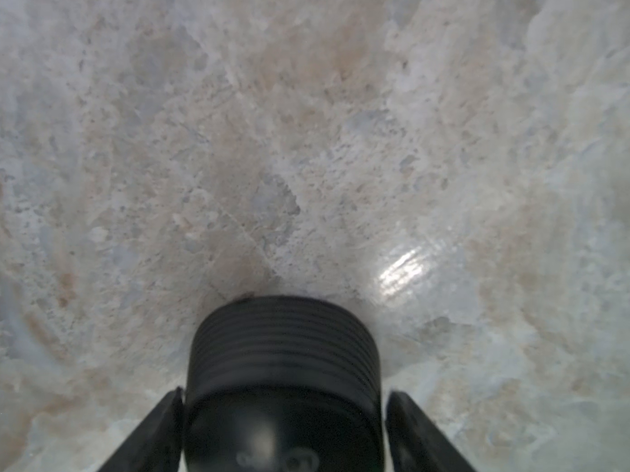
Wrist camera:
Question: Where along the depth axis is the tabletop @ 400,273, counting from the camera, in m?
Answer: It's about 0.098 metres away.

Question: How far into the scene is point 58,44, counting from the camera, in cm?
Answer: Its depth is about 7.3 centimetres.

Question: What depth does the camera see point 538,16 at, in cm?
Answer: Around 8.3 centimetres.

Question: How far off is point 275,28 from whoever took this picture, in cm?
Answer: Approximately 7.9 centimetres.

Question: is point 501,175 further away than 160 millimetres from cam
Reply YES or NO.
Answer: NO

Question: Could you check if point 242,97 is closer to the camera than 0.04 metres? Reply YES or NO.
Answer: NO

